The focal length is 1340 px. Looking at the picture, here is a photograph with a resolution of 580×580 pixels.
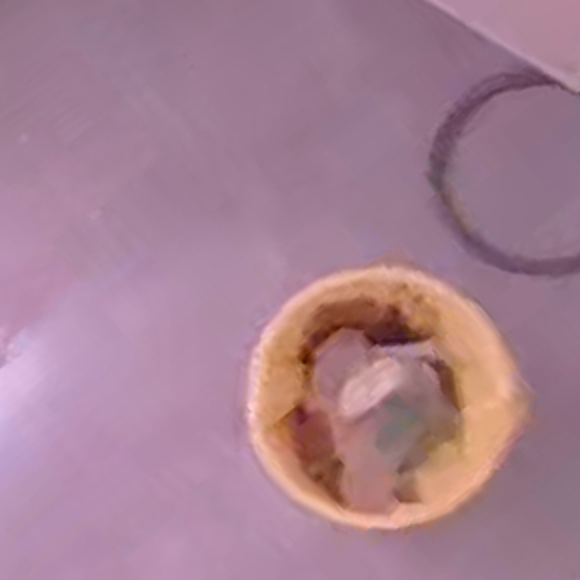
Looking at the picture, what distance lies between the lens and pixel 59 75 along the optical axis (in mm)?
1841

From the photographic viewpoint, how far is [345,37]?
1.816m

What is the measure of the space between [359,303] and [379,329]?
0.255 ft

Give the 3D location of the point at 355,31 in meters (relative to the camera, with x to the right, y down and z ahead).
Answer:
(0.088, -0.351, 1.808)

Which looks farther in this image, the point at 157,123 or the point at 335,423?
the point at 157,123

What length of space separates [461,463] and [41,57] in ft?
2.810

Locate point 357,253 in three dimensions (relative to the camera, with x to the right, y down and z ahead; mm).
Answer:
(97, -54, 1935)

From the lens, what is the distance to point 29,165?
188.1cm

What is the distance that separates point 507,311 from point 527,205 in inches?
6.98

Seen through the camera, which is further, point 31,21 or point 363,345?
point 31,21

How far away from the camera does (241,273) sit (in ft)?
6.375

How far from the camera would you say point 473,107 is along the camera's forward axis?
169.7cm

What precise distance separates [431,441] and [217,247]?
64.3 centimetres

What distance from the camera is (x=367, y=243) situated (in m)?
1.937

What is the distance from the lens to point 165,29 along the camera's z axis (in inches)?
71.75

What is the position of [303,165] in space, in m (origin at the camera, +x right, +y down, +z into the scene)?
(0.018, -0.178, 1.900)

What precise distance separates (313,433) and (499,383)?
19.6cm

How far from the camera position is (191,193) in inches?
75.07

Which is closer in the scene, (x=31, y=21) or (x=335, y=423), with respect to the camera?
(x=335, y=423)

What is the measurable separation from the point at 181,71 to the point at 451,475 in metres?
0.778

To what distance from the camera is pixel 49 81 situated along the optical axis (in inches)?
72.55
